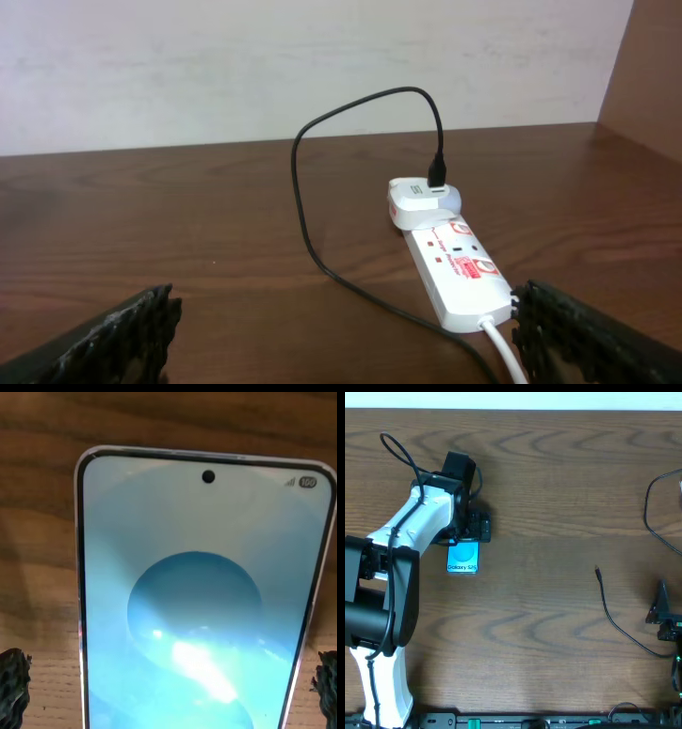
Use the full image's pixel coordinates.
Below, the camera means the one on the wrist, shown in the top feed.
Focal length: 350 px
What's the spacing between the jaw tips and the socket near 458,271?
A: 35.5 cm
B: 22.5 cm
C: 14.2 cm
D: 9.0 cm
B
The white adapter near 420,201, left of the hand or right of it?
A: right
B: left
A
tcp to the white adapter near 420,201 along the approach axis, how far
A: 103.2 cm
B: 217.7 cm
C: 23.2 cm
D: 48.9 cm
C
